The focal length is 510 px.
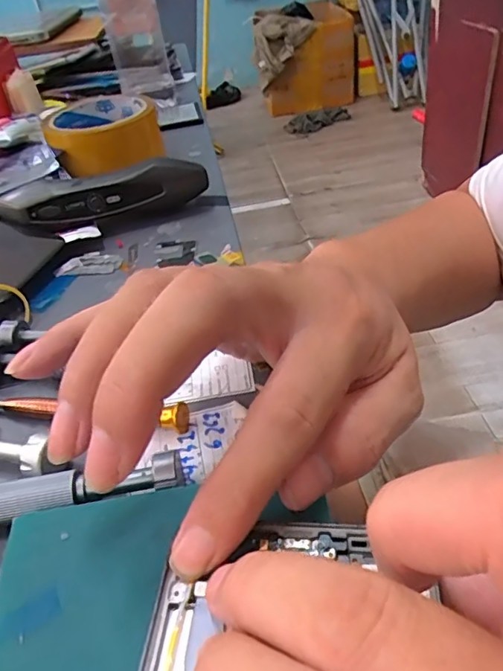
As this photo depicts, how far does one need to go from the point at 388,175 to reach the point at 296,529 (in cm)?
202.1

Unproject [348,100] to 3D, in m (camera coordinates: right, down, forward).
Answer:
(0.489, -1.187, 2.575)

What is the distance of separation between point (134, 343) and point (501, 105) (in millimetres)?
1519

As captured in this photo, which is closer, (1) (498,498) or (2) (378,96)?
(1) (498,498)

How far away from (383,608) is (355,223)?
5.925 ft

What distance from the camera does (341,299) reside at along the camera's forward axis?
7.09 inches

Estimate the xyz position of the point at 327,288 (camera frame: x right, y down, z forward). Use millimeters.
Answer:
(27, -17, 181)

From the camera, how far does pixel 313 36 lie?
2360mm

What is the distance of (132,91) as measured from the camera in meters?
0.563

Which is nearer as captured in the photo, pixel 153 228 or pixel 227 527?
pixel 227 527

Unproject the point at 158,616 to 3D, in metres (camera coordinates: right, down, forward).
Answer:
(-0.026, 0.078, 0.141)

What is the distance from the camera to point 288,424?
147mm

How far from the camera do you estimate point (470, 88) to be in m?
1.651

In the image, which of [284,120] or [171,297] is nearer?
[171,297]

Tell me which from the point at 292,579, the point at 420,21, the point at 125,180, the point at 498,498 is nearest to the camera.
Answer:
the point at 498,498

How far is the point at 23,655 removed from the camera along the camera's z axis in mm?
142

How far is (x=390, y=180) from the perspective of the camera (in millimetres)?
1957

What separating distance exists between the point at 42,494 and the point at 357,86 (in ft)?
9.026

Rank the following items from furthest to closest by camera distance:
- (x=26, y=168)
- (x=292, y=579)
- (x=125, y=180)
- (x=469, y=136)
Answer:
(x=469, y=136)
(x=26, y=168)
(x=125, y=180)
(x=292, y=579)

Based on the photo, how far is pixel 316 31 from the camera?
2.365 metres

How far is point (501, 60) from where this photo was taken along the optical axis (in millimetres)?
1265

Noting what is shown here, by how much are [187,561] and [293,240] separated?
165.1 cm

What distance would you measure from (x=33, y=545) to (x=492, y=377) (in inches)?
45.42
